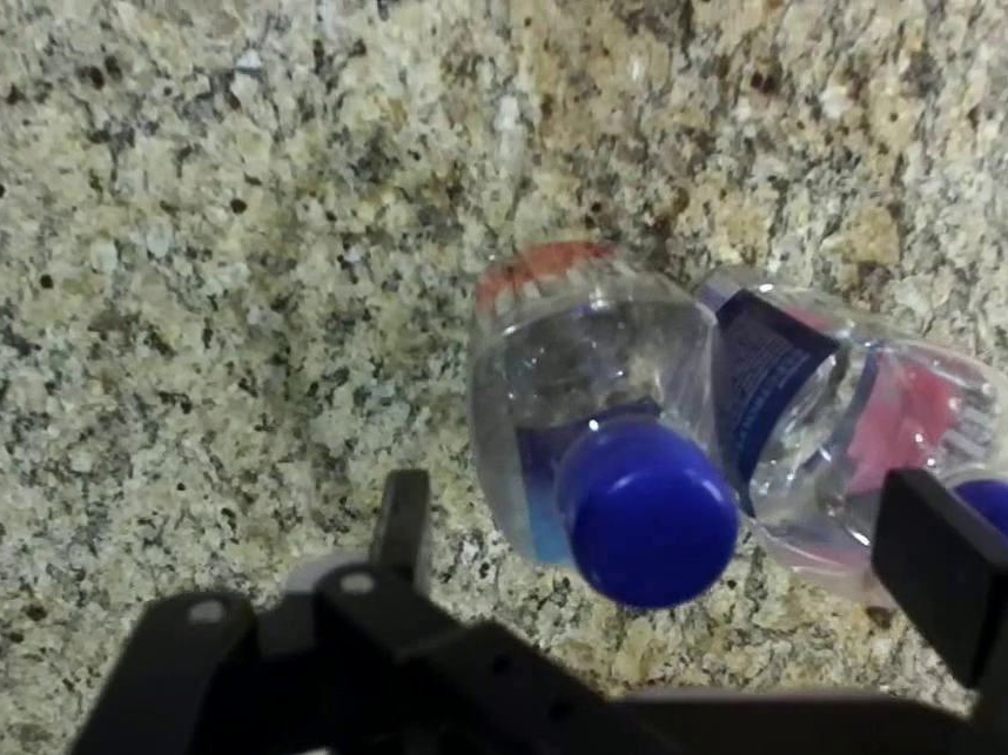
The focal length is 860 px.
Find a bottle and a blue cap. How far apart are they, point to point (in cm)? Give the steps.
Bottle: at (852, 403), depth: about 20.0 cm
Blue cap: at (649, 509), depth: about 16.3 cm
Difference across the image: about 5.7 cm
Depth difference = 20.0 - 16.3 = 3.7 cm
Total distance = sqrt(difference across the image^2 + depth difference^2) = sqrt(5.7^2 + 3.7^2) = 6.8 cm
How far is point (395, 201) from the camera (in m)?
0.304
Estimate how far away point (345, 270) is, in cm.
31.1
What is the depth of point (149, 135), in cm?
29.4
